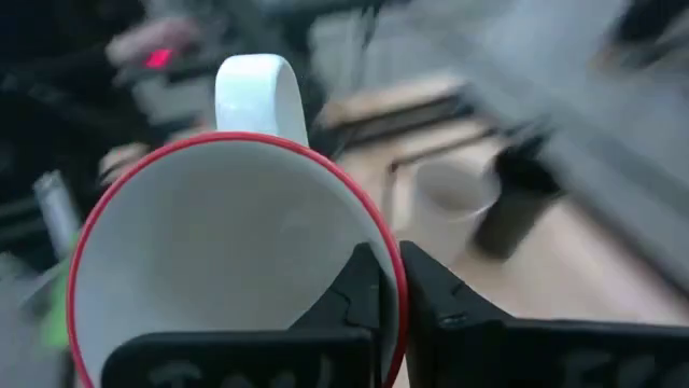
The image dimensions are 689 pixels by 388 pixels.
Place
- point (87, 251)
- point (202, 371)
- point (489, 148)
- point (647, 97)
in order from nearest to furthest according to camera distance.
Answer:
point (202, 371) → point (87, 251) → point (489, 148) → point (647, 97)

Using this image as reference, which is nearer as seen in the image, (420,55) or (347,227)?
(347,227)

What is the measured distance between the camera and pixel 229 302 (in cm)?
12.6

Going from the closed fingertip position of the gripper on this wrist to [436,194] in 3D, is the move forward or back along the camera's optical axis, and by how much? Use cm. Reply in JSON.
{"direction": "forward", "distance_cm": 30.4}

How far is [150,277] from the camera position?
0.113m

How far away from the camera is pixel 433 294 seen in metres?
0.071

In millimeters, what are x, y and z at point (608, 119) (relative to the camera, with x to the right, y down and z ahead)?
(1513, -441, 1996)

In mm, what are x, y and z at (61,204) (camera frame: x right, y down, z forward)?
(-397, 12, 484)

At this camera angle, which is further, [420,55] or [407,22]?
[407,22]

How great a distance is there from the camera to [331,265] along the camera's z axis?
0.124 metres

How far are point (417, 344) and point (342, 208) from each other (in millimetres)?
47

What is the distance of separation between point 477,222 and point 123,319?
32.2 centimetres

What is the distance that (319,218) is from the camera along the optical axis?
118mm

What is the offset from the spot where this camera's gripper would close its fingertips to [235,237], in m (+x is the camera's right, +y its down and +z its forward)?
(-0.050, -0.004, 0.015)

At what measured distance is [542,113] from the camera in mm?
2053

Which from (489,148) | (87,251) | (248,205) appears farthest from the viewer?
(489,148)

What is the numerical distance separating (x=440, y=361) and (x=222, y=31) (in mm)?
910

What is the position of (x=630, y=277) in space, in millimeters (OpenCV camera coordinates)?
(387, 111, 471)

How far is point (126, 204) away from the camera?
0.104m

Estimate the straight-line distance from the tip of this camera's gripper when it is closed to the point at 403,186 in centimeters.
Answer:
49.8

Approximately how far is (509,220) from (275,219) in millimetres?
333

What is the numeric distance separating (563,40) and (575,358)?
3106 millimetres

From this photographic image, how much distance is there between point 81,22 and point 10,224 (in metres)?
0.611

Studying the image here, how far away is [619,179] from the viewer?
169.1 cm

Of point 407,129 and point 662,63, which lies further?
point 662,63

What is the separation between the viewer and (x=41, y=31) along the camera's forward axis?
2.759 ft

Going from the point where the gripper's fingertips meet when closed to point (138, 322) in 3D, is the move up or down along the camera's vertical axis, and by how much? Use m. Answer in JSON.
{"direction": "down", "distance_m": 0.020}
